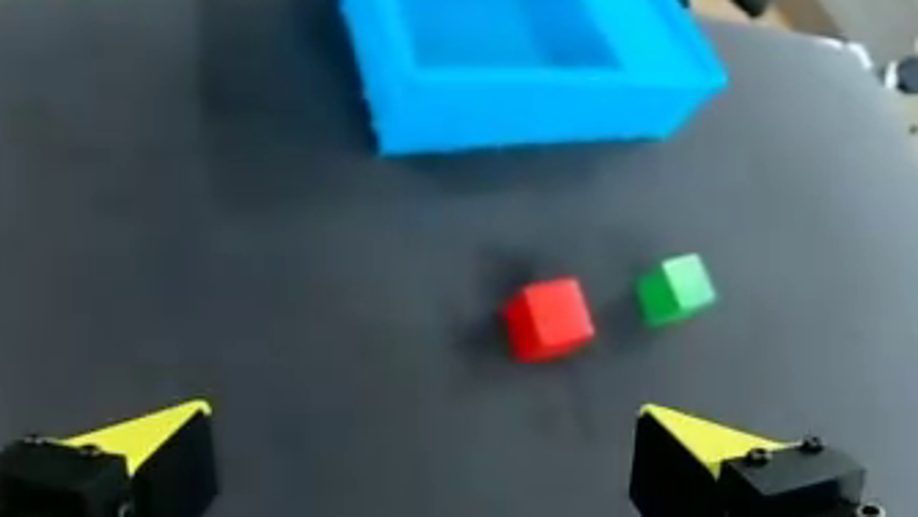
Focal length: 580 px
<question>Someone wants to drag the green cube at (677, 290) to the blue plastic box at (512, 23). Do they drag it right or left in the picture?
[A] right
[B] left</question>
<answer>B</answer>
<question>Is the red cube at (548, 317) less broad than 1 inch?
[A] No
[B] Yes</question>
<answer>A</answer>
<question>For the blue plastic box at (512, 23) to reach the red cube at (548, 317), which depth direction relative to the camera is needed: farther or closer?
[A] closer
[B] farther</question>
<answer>A</answer>
